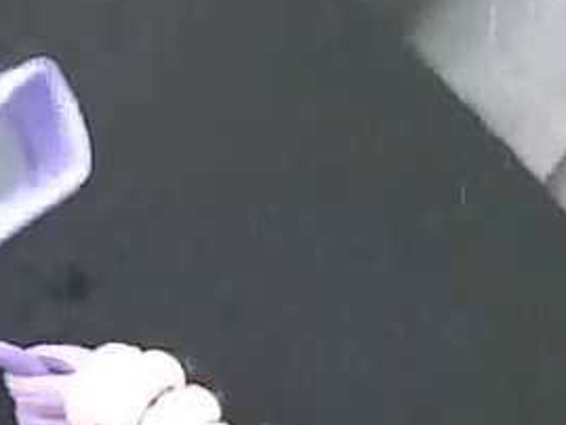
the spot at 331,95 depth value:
37 cm
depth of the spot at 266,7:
37 cm
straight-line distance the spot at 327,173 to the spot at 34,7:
12 cm
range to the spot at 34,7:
34 cm
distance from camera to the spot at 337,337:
33 cm
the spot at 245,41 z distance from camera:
36 cm
